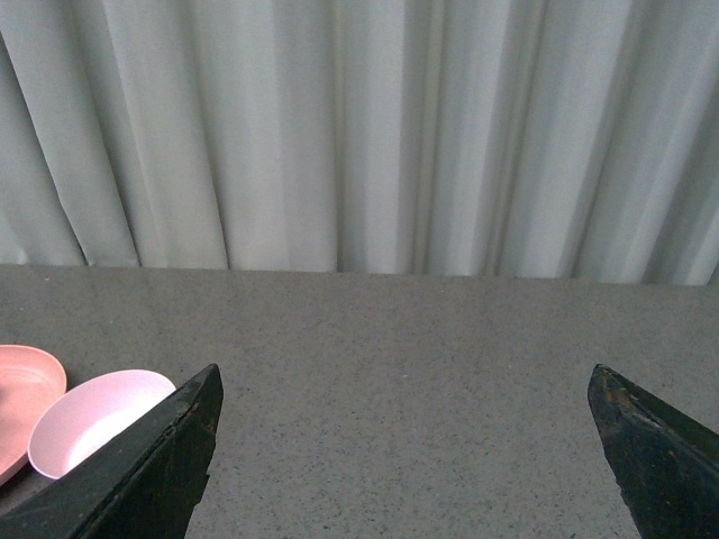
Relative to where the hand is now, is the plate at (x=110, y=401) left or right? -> Left.
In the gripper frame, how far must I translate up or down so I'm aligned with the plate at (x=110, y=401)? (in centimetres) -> Down: 26.2 centimetres.
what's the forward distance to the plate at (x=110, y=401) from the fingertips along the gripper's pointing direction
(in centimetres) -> 24.4 centimetres.
